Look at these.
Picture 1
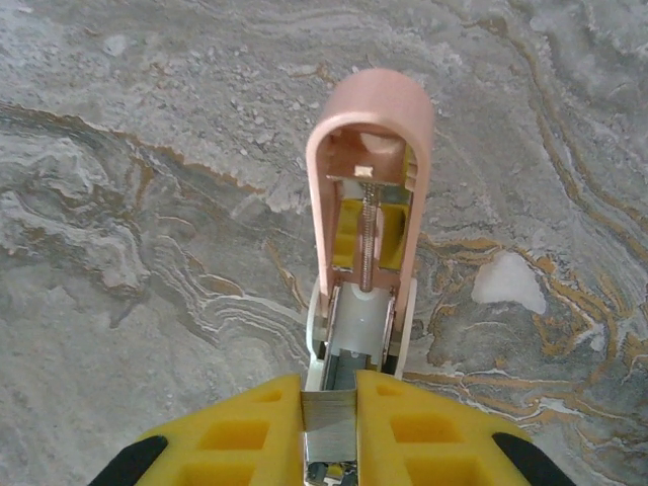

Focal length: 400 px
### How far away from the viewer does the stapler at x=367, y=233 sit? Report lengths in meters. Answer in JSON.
{"value_m": 0.092}

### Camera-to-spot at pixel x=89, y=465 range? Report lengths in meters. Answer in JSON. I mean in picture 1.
{"value_m": 0.132}

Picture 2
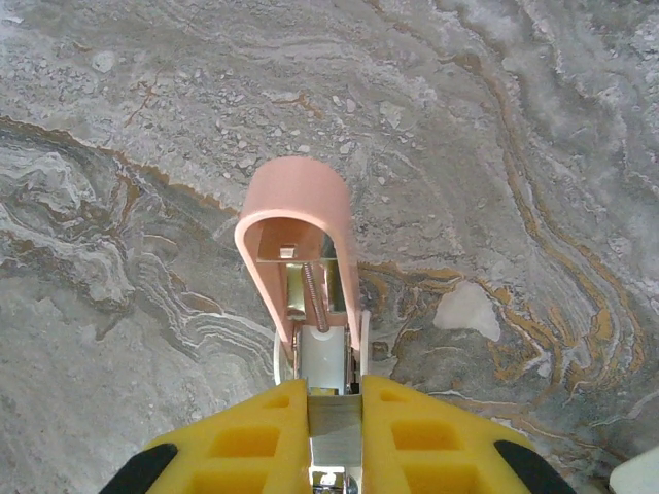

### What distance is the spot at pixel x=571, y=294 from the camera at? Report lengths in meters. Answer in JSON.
{"value_m": 0.130}

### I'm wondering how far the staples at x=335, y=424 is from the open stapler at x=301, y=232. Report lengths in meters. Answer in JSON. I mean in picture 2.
{"value_m": 0.044}

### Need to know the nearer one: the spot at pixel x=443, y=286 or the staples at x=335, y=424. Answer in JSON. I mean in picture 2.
{"value": "staples at x=335, y=424"}

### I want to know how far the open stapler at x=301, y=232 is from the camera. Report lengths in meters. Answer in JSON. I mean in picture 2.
{"value_m": 0.082}

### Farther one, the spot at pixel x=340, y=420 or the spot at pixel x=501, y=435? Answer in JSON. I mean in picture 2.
{"value": "spot at pixel x=340, y=420"}

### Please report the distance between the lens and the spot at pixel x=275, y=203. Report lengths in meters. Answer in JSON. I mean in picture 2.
{"value_m": 0.071}

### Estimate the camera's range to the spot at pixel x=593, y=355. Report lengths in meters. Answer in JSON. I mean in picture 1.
{"value_m": 0.114}

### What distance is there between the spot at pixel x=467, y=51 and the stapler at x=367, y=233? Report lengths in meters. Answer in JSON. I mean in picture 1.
{"value_m": 0.090}

